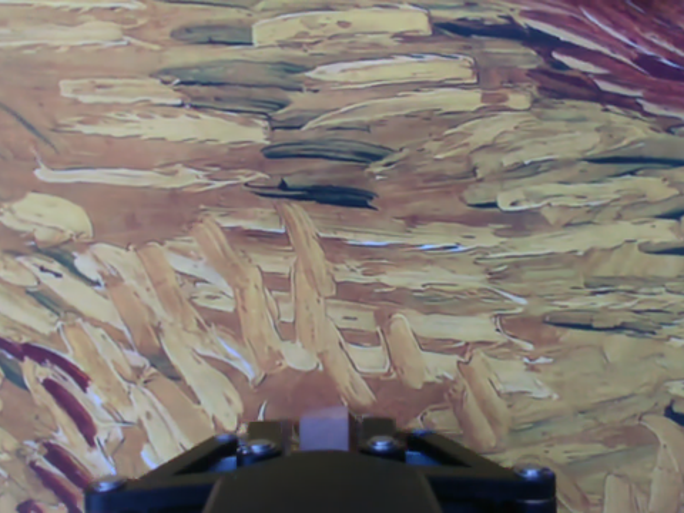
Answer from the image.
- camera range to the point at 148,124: 26.7 centimetres
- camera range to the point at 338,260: 27.0 centimetres
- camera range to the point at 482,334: 27.2 centimetres
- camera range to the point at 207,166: 26.8 centimetres
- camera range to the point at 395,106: 27.0 centimetres
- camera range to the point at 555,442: 27.3 centimetres
